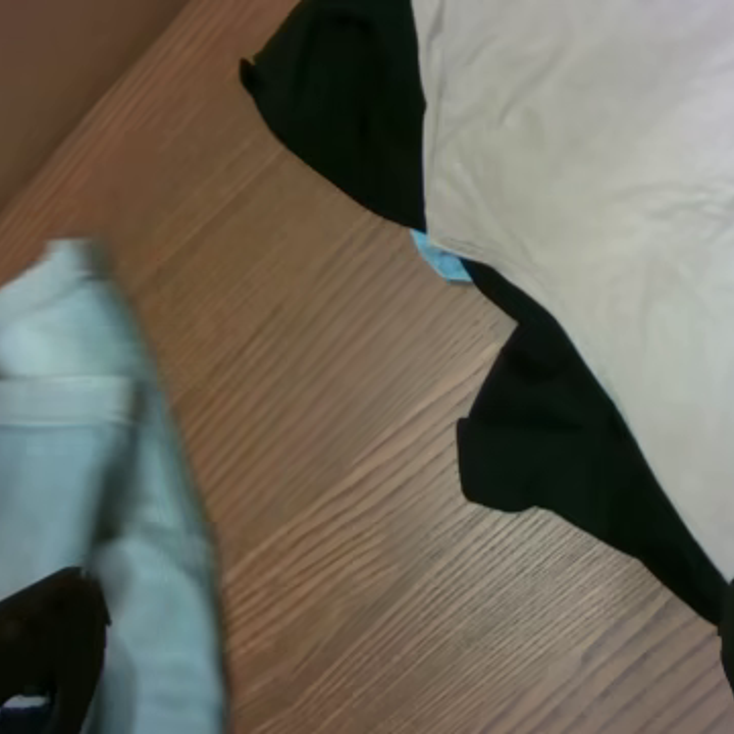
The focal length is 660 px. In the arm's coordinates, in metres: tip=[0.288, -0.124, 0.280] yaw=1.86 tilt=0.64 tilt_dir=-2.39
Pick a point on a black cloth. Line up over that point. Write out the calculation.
Black cloth: at (551, 457)
Going straight down, the gripper lands at: (577, 499)
Gap right in the image ≈ -0.012 m
Gap up in the image ≈ 0.021 m
Image right, in the arm's axes = (cos(yaw), sin(yaw)) = (cos(1.86), sin(1.86)) = (-0.285, 0.958)
Image up, in the arm's axes = (-sin(yaw), cos(yaw)) = (-0.958, -0.285)
Move = gap right · image right + gap up · image up = -0.012 · (-0.285, 0.958) + 0.021 · (-0.958, -0.285) = (-0.017, -0.017) m
Goal = tip + move = (0.288, -0.124) + (-0.017, -0.017) = (0.271, -0.141) m
Length of the move = √((-0.017)² + (-0.017)²) = 0.024 m
Lined up already (within 0.02 m)? 0.024 ≥ 0.02, so no
